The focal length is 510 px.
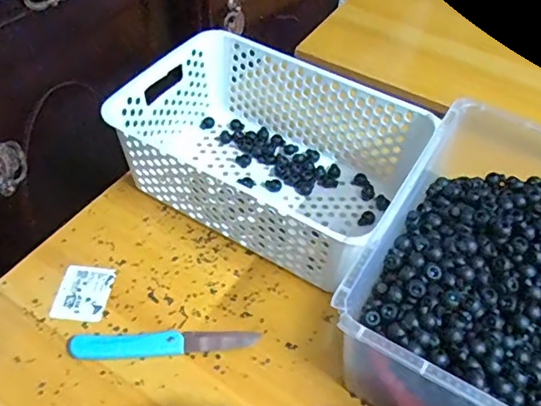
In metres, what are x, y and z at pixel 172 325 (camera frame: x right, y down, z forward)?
(-0.093, 0.117, 0.489)

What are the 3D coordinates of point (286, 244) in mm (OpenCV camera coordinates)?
(16, 40, 498)

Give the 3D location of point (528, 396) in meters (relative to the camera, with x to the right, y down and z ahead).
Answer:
(0.192, 0.144, 0.381)

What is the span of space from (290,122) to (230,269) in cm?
21.5

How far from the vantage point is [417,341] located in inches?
15.64

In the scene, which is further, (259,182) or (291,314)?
(259,182)

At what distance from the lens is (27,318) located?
19.05 inches

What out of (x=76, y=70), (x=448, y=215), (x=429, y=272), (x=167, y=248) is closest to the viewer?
(x=429, y=272)

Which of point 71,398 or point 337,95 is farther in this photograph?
point 337,95

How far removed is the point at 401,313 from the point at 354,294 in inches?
1.64

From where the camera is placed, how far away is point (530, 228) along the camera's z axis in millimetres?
454

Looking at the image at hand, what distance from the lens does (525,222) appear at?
1.499 feet

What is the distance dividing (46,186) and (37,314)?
0.207 meters

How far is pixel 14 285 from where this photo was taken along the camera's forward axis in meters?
0.503

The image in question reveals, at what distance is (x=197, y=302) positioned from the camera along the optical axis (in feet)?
1.661

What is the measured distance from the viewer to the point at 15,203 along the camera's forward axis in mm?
619

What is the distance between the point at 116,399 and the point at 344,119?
381mm

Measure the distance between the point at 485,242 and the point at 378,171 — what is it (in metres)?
0.188

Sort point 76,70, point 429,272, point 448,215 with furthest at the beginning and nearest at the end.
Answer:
point 76,70, point 448,215, point 429,272

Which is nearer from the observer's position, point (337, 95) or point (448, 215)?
point (448, 215)

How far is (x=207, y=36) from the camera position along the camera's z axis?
0.611m

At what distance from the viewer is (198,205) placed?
542 millimetres

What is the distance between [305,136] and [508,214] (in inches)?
10.45
